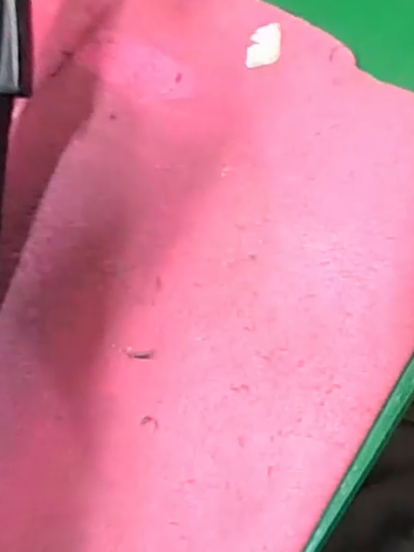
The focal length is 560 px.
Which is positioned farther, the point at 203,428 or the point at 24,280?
the point at 24,280

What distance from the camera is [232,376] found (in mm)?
255

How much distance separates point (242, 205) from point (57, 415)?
0.453 ft

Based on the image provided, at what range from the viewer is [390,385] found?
0.230m

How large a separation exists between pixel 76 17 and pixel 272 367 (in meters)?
0.224

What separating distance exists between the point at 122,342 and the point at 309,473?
10.9 cm

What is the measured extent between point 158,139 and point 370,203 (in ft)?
0.372

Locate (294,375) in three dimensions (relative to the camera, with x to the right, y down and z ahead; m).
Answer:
(0.039, 0.045, 0.245)

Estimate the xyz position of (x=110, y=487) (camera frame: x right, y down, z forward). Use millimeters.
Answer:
(-46, 101, 265)

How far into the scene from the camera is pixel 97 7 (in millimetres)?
323

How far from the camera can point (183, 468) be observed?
0.253 meters

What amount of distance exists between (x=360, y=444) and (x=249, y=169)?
0.138m

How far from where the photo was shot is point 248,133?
27.5 centimetres

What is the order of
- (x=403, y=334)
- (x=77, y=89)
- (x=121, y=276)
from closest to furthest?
(x=403, y=334), (x=121, y=276), (x=77, y=89)

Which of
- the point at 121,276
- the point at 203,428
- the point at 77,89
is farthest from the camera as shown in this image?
the point at 77,89

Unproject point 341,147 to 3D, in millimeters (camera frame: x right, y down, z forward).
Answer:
(63, -60, 258)

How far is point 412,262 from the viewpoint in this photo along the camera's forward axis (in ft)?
0.776

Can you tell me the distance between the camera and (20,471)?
0.283 meters

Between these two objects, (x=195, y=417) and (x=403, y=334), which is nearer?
(x=403, y=334)

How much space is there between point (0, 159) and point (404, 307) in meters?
0.205

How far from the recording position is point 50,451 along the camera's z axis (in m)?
0.278

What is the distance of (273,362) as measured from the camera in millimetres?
249

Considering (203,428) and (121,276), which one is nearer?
(203,428)
